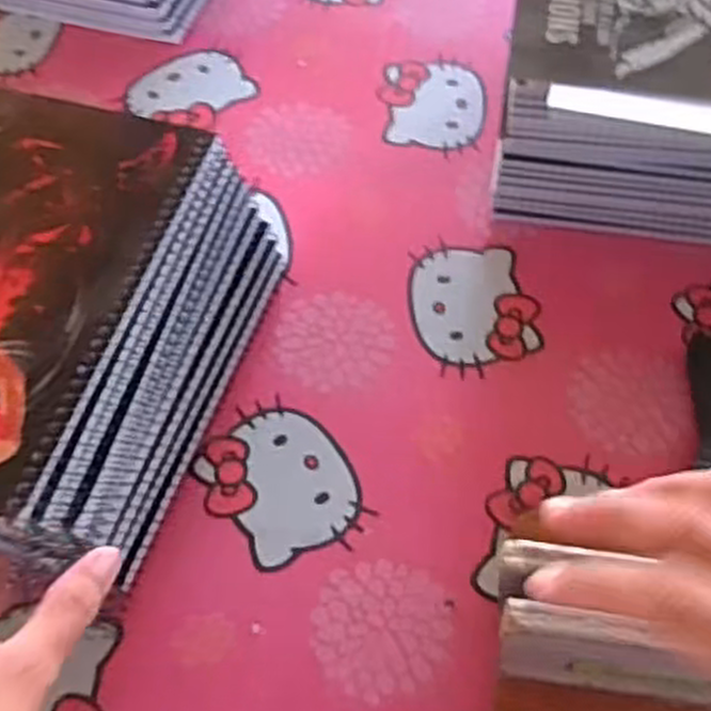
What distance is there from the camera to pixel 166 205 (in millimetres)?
405

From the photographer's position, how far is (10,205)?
414 mm

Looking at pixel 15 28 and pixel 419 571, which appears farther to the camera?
pixel 15 28

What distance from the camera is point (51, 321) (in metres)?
0.384

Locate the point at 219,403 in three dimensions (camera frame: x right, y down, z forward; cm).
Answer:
(-7.3, 2.5, 48.1)

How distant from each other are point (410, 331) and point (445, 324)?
0.021 metres

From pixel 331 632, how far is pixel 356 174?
10.93 inches

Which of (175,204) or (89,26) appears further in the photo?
(89,26)

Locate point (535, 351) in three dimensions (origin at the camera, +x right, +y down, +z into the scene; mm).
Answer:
(104, -2, 476)

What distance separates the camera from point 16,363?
14.84 inches

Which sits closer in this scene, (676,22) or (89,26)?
(676,22)

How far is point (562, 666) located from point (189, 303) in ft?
0.802

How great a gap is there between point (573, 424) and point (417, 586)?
11.9cm

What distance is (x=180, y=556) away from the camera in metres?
0.449

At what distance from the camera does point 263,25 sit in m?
0.613

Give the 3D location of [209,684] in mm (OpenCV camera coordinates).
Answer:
(-66, 153, 426)

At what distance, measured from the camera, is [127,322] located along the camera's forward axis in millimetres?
388

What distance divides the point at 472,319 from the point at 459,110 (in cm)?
16.1

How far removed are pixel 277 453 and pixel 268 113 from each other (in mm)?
241

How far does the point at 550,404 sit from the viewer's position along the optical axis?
1.519 ft

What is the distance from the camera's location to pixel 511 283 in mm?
496

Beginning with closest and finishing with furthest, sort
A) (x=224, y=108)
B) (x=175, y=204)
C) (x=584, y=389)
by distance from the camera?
(x=175, y=204) < (x=584, y=389) < (x=224, y=108)

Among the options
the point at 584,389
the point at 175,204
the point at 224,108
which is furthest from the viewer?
the point at 224,108
